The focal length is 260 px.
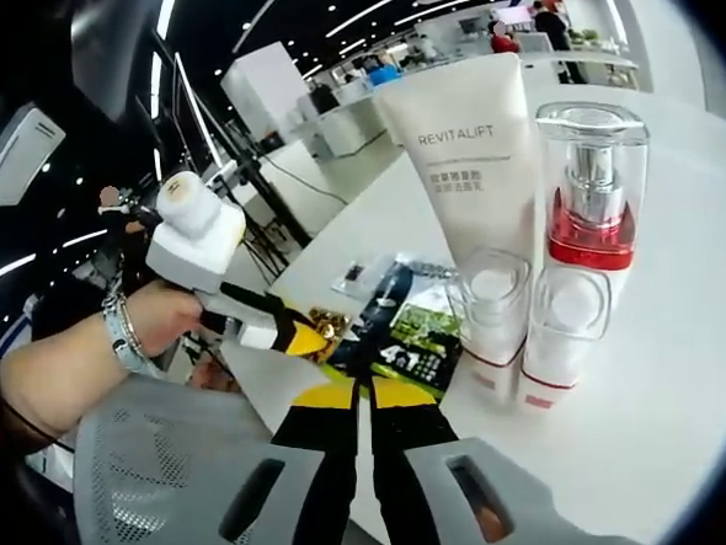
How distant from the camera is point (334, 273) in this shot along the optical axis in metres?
0.347

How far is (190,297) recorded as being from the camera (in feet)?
0.553

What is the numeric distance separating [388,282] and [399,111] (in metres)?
0.206

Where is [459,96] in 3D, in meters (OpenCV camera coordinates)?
(0.034, -0.061, 0.071)

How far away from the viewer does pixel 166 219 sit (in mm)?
137

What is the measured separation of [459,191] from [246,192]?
186.0 cm

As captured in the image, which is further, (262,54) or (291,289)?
(262,54)

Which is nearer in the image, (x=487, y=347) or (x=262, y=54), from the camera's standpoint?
(x=487, y=347)

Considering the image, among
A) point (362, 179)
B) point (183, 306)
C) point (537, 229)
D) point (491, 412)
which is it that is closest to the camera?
point (537, 229)

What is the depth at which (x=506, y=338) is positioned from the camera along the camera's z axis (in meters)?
0.086

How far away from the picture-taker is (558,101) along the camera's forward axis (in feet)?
1.434

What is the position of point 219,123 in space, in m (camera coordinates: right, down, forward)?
(-0.326, -0.334, 0.452)

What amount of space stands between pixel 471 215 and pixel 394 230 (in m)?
0.250

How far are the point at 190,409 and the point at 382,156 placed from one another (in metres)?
3.018

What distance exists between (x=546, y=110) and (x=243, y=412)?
1.101ft

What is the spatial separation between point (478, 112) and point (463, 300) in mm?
68

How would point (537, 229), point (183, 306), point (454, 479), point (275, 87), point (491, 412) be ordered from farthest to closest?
point (275, 87)
point (183, 306)
point (491, 412)
point (537, 229)
point (454, 479)

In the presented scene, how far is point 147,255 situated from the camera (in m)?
0.142

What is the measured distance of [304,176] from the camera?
201.4cm

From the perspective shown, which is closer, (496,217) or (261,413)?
(496,217)

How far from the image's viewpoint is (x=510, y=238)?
97 millimetres

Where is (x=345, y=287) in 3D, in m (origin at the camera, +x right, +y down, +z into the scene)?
(-0.022, 0.018, 0.315)

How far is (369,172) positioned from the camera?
8.485ft
